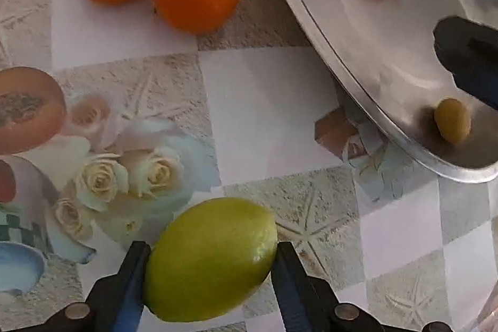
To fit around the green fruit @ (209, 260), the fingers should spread 4 centimetres.
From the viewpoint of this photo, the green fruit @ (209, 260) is 10 centimetres away.
